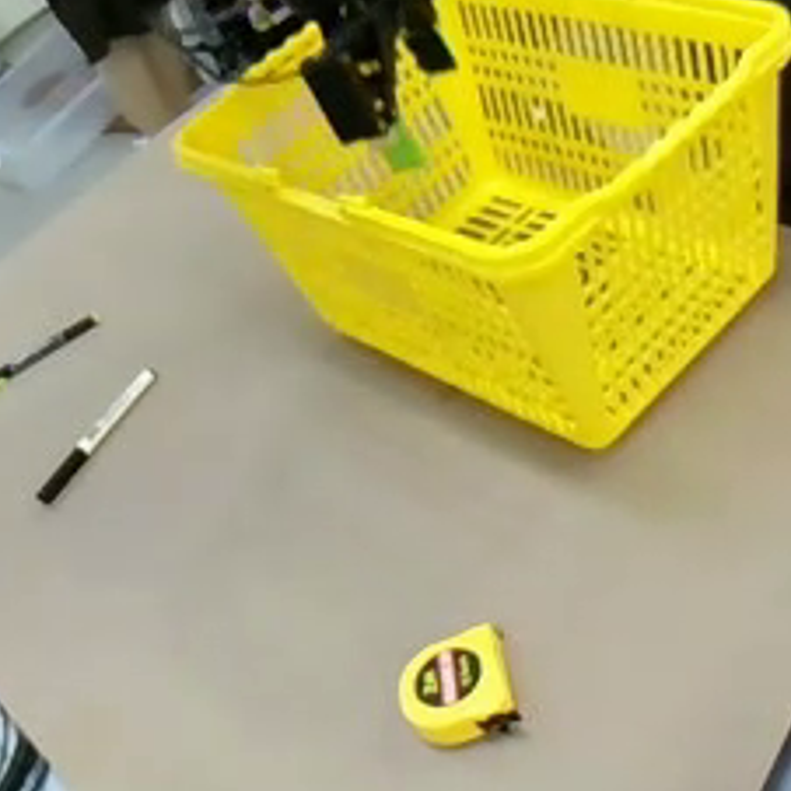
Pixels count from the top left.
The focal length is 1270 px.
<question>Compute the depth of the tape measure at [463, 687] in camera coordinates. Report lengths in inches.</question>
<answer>26.2 inches</answer>
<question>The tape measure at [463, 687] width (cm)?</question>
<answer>6.2 centimetres</answer>
